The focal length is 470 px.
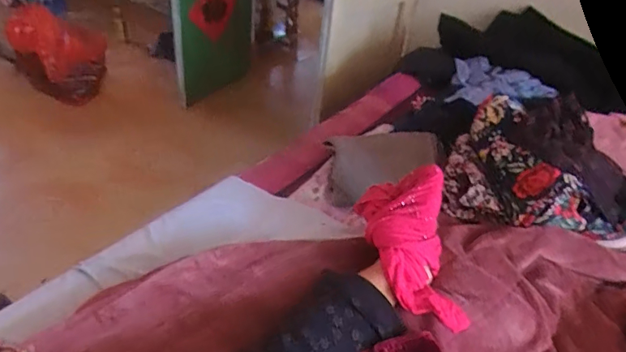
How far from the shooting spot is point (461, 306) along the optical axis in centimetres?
76.4

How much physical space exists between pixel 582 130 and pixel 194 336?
0.798 m

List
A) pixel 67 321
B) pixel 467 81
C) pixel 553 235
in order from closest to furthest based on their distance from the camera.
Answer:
pixel 67 321 → pixel 553 235 → pixel 467 81

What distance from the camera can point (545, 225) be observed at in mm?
850

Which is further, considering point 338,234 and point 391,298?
point 338,234

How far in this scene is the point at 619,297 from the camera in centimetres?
80.2

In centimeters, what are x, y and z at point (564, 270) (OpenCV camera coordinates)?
(46.6, 17.5, 86.4)

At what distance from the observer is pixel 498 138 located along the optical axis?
2.937 feet

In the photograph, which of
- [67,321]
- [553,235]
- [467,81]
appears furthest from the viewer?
[467,81]

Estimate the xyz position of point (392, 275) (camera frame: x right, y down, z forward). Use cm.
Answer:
(12.4, 15.5, 72.8)

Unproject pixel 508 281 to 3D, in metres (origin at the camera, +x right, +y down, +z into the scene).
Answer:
(0.351, 0.188, 0.838)

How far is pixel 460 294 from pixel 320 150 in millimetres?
491

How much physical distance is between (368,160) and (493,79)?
1.916ft

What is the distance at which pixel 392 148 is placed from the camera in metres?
1.060

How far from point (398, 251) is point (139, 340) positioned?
16.42 inches

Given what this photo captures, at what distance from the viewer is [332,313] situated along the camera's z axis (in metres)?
0.666

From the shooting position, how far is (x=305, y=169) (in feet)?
3.691

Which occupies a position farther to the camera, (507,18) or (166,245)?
(507,18)

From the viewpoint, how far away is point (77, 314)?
702mm

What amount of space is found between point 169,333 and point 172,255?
6.62 inches

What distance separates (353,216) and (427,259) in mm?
212

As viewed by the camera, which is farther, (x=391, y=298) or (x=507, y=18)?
(x=507, y=18)
